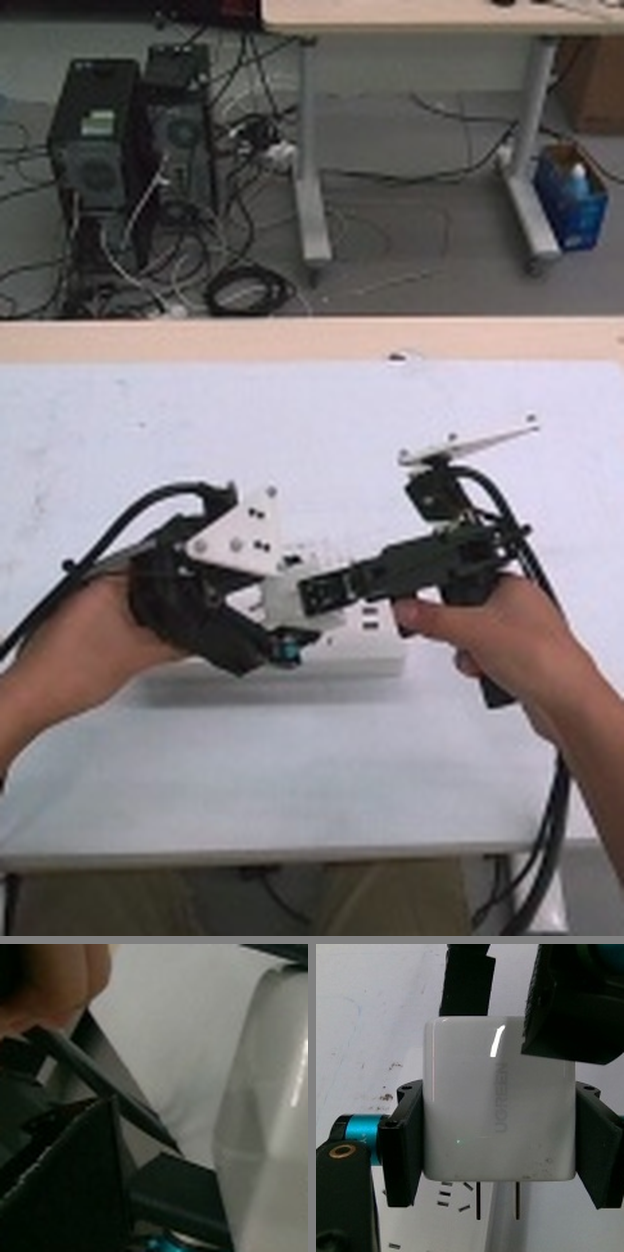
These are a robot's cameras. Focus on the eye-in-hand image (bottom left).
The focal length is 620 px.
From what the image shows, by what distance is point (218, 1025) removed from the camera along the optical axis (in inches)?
15.10

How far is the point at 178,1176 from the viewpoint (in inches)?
4.31

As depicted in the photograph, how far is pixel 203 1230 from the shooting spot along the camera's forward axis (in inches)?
3.84

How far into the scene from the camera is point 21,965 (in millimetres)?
174

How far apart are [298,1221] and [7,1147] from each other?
48mm

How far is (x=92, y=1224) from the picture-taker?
0.106 metres

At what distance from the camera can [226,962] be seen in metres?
0.393

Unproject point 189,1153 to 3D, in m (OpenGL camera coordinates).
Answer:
(0.022, -0.033, -0.376)

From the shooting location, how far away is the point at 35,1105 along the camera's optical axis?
126mm

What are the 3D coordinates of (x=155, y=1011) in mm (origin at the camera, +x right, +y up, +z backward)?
(3, 62, -459)

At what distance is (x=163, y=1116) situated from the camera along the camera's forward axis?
41.1 centimetres

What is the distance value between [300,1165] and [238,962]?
0.321 meters

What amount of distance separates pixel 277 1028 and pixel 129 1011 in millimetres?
416

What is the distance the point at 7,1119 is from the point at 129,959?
42.1 centimetres

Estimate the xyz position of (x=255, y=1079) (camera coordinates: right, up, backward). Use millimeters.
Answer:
(14, 3, -88)

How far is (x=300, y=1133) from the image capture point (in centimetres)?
7.5

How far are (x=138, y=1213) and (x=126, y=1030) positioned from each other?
393 mm
